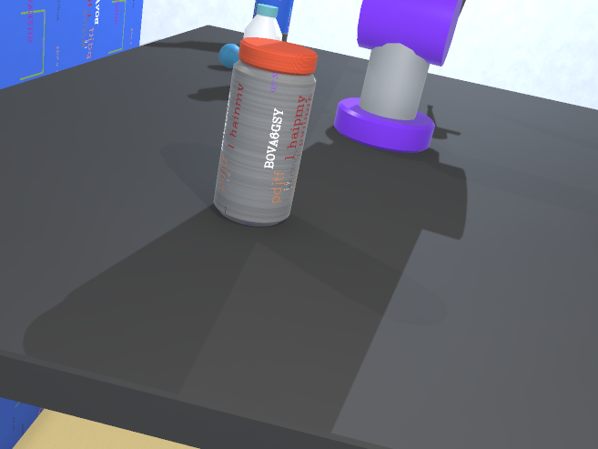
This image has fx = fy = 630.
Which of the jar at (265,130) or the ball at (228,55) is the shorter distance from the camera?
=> Going with the jar.
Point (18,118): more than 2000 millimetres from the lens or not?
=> no
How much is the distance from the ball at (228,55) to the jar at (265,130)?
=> Somewhere around 608 millimetres.
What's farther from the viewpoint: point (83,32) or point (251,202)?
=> Point (83,32) is the more distant one.
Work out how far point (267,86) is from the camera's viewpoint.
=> Close to 447 millimetres.
